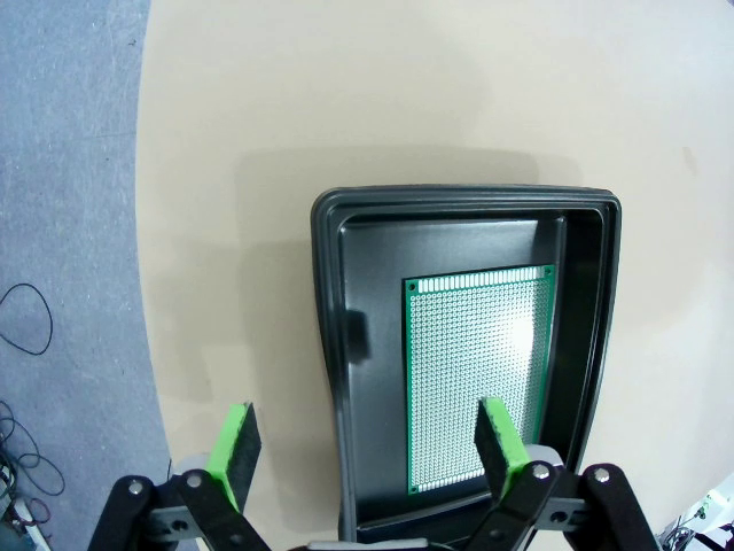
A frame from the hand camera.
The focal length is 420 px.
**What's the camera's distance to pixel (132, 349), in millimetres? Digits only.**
935

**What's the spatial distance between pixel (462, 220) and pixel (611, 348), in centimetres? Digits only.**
14.1

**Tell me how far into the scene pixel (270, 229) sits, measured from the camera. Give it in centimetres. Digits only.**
15.8

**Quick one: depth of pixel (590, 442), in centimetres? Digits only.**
24.2

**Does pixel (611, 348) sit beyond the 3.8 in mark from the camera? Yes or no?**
Yes

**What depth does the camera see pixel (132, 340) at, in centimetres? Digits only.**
93.0

